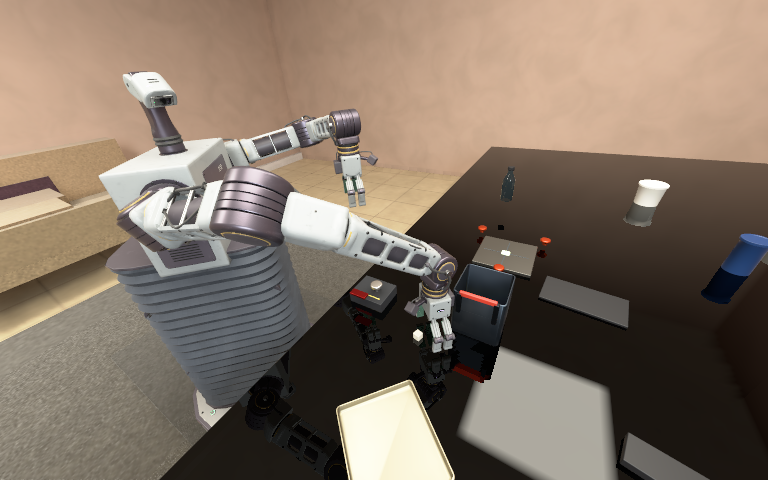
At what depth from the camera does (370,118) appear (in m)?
4.247

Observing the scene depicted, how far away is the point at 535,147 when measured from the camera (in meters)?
3.302

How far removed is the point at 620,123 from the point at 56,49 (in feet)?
18.164

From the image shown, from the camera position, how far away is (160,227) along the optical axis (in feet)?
1.614

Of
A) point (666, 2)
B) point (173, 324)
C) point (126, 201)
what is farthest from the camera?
point (666, 2)

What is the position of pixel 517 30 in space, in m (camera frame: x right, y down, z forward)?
(1.383, -2.170, 2.880)

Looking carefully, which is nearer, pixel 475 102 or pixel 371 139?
pixel 475 102

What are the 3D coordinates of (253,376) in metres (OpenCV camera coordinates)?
(-0.507, 0.530, 1.079)

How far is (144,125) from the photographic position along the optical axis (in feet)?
10.851

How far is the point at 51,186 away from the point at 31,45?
50.17 inches

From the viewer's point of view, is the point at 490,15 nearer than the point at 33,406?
No

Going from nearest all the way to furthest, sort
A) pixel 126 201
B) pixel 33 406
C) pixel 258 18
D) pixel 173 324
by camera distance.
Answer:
pixel 126 201 < pixel 173 324 < pixel 33 406 < pixel 258 18

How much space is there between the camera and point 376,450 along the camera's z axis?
0.549 m

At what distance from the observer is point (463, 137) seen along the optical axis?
3.673 m

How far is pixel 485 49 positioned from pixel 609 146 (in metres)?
1.699

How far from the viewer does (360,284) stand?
3.052 ft

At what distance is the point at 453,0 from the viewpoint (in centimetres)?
303.4

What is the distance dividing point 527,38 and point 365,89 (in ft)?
6.961

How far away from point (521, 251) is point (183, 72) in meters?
4.480

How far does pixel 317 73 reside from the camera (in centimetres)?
434.7

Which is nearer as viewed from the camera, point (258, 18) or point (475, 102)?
point (475, 102)

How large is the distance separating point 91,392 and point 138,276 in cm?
133.8

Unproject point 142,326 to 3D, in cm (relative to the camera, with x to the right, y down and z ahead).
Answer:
(-162.8, 58.3, 187.5)
